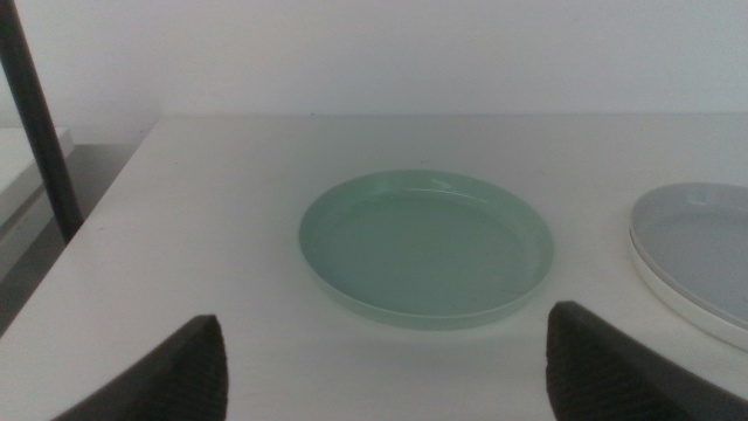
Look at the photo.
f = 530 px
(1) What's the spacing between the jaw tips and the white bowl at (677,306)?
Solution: 11.8 in
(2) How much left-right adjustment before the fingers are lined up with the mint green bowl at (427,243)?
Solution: 1.5 in to the right
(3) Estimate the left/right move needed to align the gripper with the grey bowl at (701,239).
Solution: 10.1 in to the right
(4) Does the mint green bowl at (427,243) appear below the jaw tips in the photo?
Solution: no
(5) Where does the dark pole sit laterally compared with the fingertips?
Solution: 9.4 in to the left
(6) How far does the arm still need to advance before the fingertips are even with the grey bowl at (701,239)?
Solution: 11.2 in
